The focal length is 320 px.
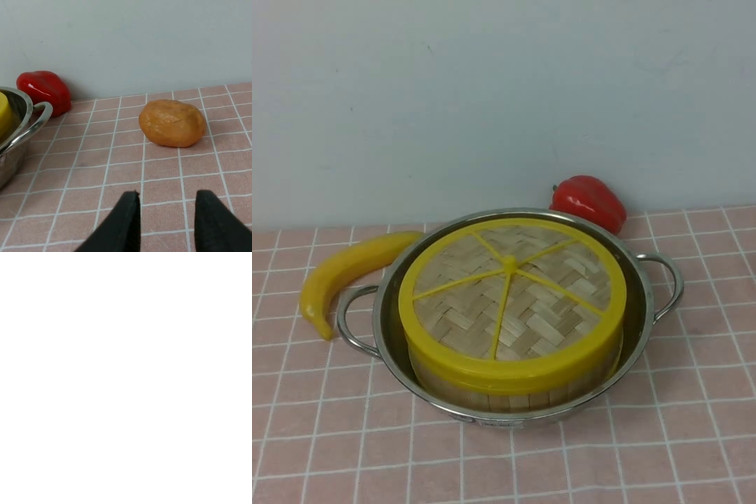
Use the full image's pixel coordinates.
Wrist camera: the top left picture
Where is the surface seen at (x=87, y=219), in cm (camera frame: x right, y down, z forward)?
(-4.3, 10.3, 35.6)

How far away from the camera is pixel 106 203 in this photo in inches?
14.57

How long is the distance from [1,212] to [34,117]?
0.135 meters

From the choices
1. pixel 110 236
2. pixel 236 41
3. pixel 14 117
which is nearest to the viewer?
pixel 110 236

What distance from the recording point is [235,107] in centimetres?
49.2

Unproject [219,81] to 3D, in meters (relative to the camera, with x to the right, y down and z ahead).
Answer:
(0.172, -0.082, 0.572)

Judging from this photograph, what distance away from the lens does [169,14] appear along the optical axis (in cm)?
52.3

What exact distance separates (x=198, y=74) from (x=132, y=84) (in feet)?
0.411

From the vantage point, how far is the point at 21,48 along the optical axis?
593mm

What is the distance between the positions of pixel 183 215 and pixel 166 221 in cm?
2.0

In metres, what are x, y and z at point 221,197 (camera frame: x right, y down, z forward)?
(0.104, 0.078, 0.338)

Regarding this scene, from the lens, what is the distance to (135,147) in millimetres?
456

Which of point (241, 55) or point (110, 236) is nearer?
point (110, 236)

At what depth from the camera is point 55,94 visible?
22.18 inches

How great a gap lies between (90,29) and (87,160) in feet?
0.781

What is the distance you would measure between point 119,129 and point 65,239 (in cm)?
21.1

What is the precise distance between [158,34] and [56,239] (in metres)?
0.364

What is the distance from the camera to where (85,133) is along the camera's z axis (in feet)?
1.690

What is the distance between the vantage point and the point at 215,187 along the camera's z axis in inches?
13.88

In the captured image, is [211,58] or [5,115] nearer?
[5,115]

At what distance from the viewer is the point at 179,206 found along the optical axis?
342 mm

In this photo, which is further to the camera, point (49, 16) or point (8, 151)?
point (49, 16)

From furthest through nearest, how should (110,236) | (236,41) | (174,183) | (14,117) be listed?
(236,41) > (14,117) > (174,183) > (110,236)
